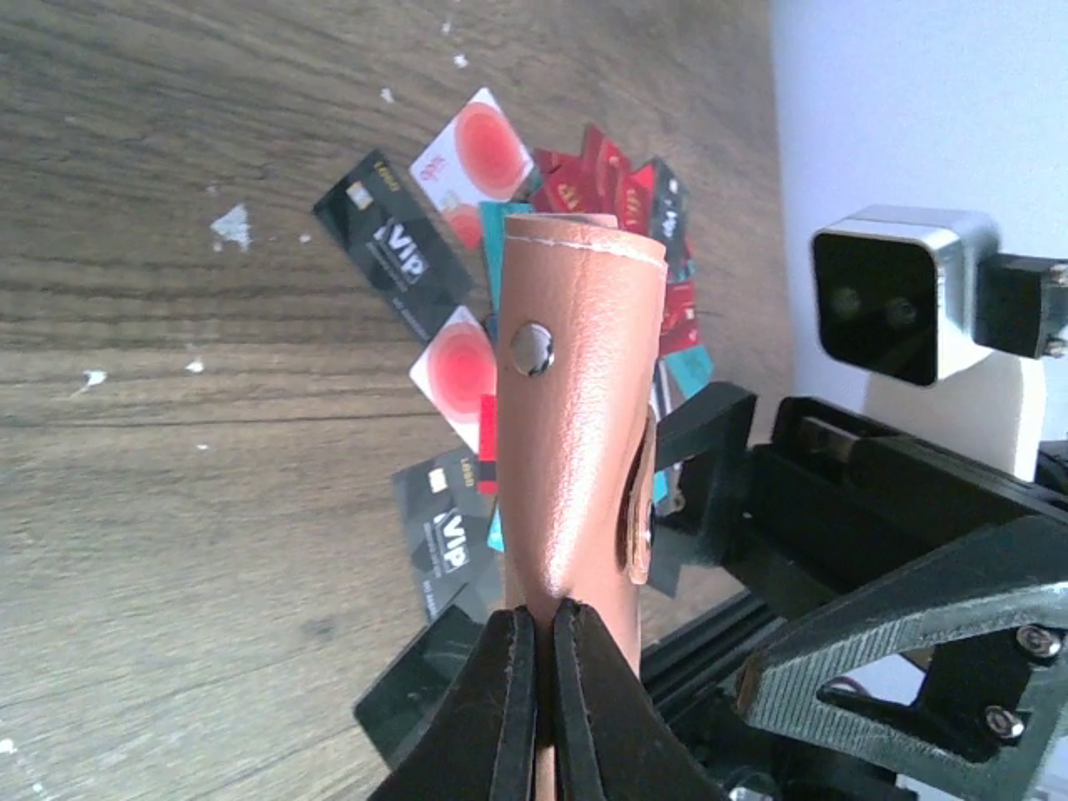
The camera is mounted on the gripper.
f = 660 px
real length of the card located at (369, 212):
0.082 metres
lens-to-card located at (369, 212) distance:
0.308 metres
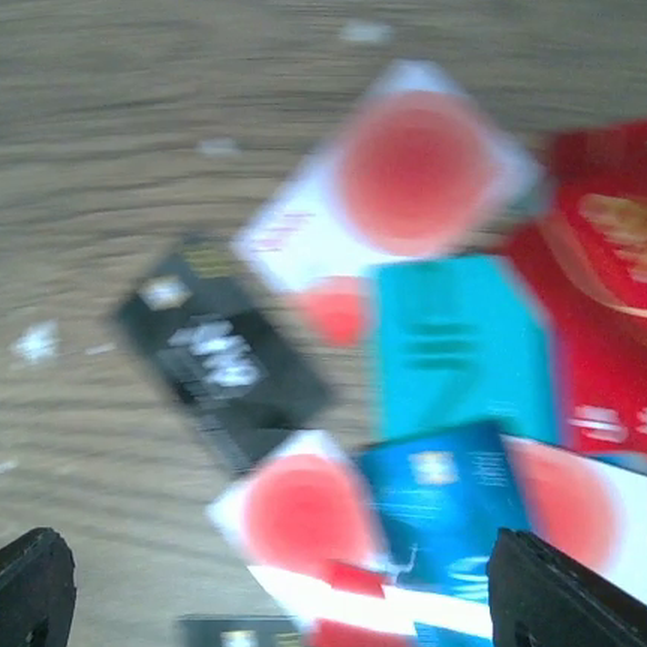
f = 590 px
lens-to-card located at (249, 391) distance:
0.220 metres
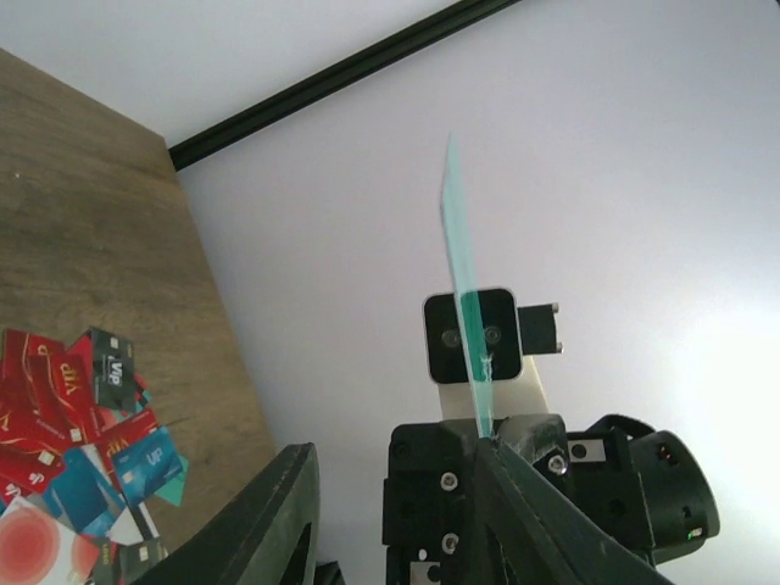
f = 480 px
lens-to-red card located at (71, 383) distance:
0.431 metres
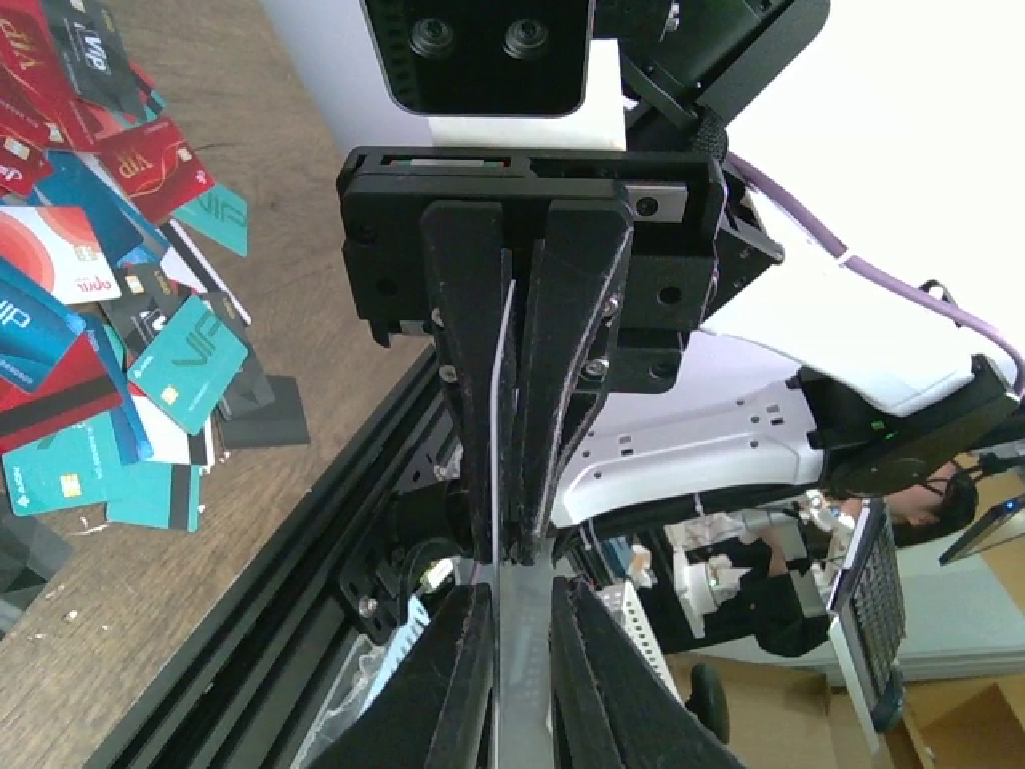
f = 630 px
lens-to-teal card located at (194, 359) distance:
0.399 metres
